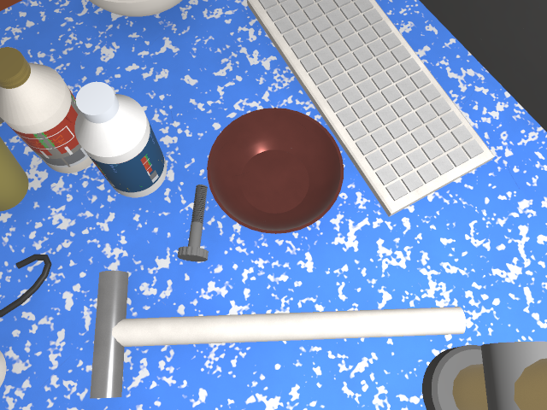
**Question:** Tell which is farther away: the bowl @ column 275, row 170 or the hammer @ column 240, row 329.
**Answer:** bowl

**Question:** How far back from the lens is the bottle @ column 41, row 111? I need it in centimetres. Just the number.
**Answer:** 43.2

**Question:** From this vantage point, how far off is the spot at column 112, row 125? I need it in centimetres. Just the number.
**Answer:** 41.5

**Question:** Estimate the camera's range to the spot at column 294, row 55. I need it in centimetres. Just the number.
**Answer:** 56.8

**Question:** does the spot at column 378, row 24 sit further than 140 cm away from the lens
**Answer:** nope

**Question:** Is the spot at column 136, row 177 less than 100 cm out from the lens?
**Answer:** yep

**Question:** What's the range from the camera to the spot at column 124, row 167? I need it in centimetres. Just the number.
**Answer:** 45.5

